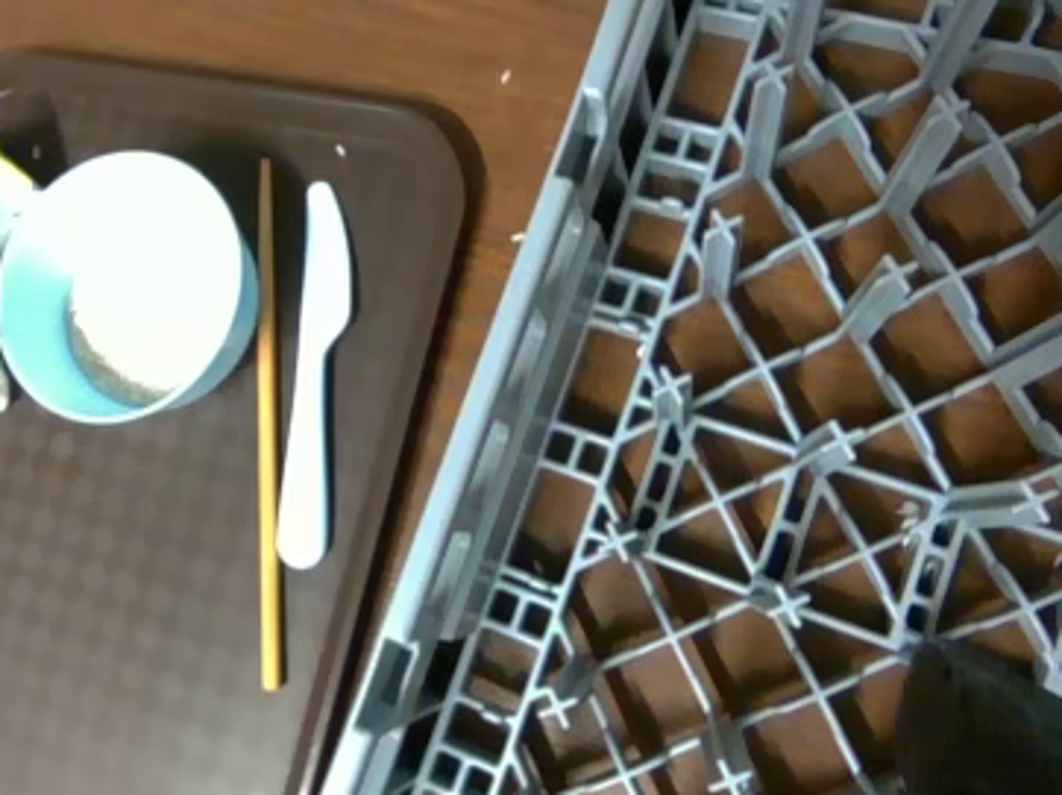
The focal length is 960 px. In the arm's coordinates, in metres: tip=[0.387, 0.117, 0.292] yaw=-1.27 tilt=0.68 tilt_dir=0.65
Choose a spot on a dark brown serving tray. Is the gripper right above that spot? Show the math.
Dark brown serving tray: at (121, 761)
Where the gripper would land: (617, 617)
Error right in the image ≈ -0.217 m
Error up in the image ≈ -0.067 m
Image right, in the arm's axes = (cos(yaw), sin(yaw)) = (cos(-1.27), sin(-1.27)) = (0.296, -0.955)
Image up, in the arm's axes = (-sin(yaw), cos(yaw)) = (0.955, 0.296)
Move = error right * image right + error up * image up = -0.217 * (0.296, -0.955) + (-0.067) * (0.955, 0.296) = (-0.128, 0.187) m
New position = tip + move = (0.387, 0.117) + (-0.128, 0.187) = (0.259, 0.304) m
Distance to move = sqrt((-0.128)^2 + 0.187^2) = 0.227 m
Lined up (within 0.02 m)? 0.227 >= 0.02, so no
